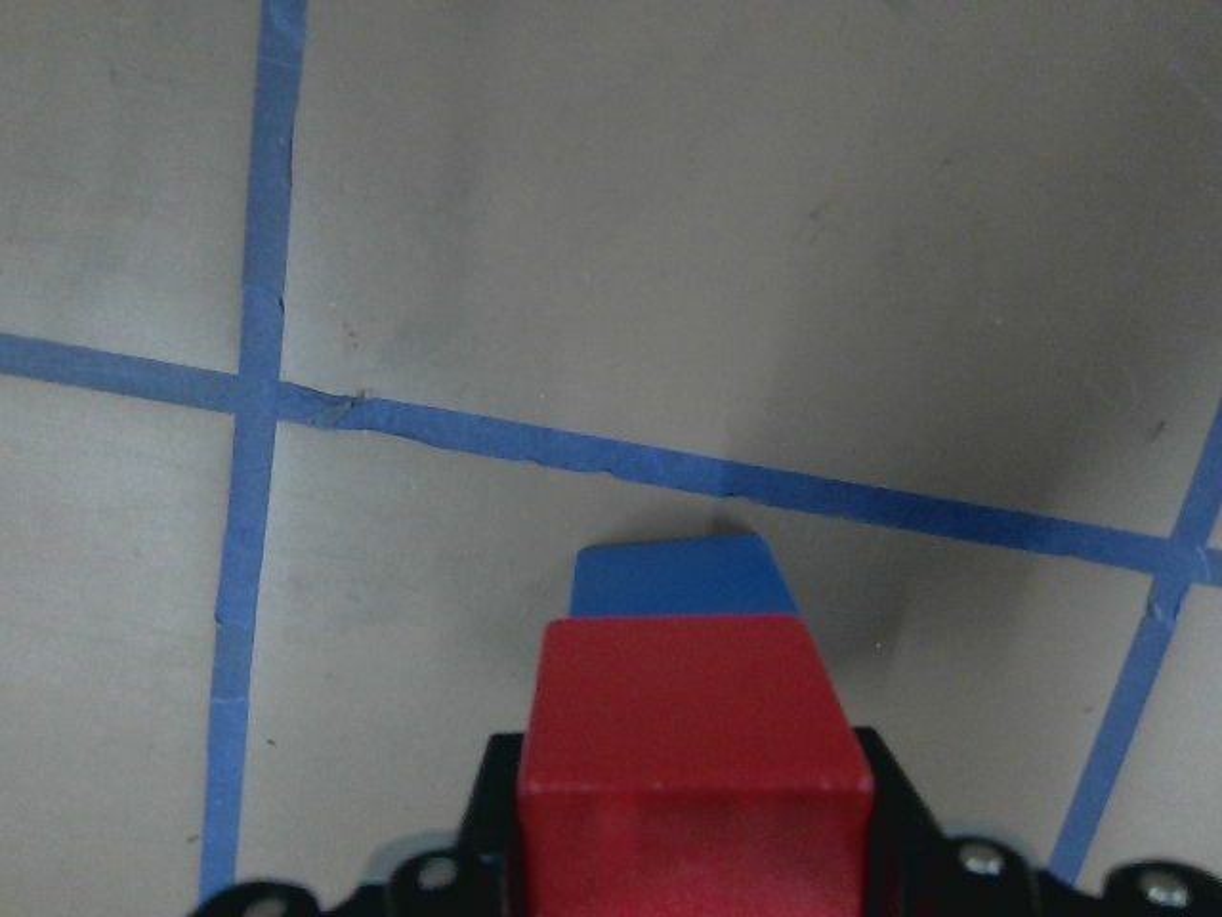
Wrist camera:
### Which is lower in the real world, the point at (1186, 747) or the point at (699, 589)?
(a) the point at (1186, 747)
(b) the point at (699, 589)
(a) the point at (1186, 747)

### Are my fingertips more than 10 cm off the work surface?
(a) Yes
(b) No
(b) No

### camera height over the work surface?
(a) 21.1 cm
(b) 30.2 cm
(a) 21.1 cm

